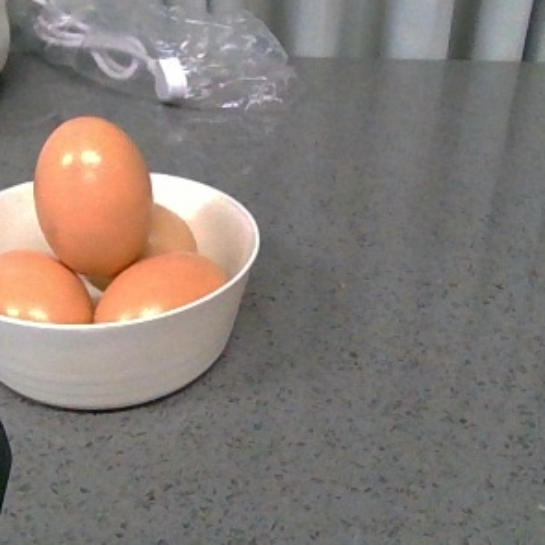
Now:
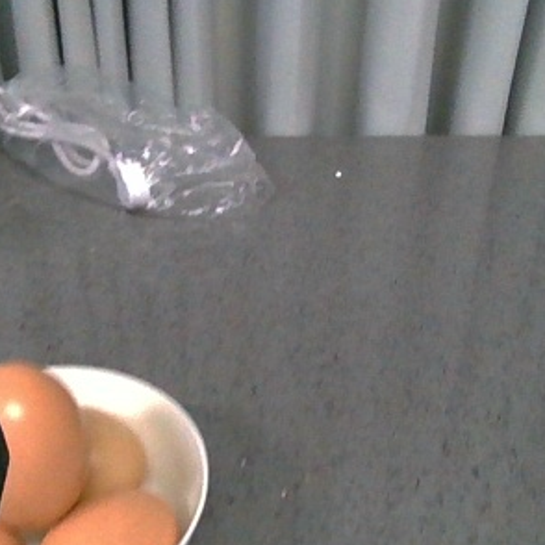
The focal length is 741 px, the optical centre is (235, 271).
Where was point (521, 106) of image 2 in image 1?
[541, 33]
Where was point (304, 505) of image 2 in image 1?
[341, 303]
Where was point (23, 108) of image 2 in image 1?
[63, 19]
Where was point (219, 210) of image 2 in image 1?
[253, 102]
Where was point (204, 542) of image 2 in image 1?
[249, 324]
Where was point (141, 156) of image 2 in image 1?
[179, 50]
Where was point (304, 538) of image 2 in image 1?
[341, 325]
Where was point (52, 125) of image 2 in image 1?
[91, 34]
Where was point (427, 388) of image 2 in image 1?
[452, 230]
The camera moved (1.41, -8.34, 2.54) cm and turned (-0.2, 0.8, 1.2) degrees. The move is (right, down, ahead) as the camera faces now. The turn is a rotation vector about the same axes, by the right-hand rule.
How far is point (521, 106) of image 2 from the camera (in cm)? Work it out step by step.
Same point in image 1: (541, 33)
Lens distortion: small
Without the rotation = (541, 33) rotated by (0.2, -0.8, -1.2) degrees = (524, 25)
Disparity in y = 25 - 106 = -81 px
Pixels from centre = 25 - 271 = -246 px
Depth = (focal length * move down - pixels from centre * move ahead) / disparity = (741 * (-8.34) - (-246) * 2.54) / (-81) = (-6179.94 - (-624.84)) / (-81) = -5555.1 / (-81) = 68.6 cm
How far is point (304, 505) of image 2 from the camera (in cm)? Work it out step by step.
Same point in image 1: (341, 303)
Lens distortion: small
Without the rotation = (341, 303) rotated by (0.2, -0.8, -1.2) degrees = (331, 298)
Disparity in y = 298 - 505 = -207 px
Pixels from centre = 298 - 271 = 27 px
Depth = (focal length * move down - pixels from centre * move ahead) / disparity = (741 * (-8.34) - 27 * 2.54) / (-207) = (-6179.94 - 68.58) / (-207) = -6248.52 / (-207) = 30.2 cm
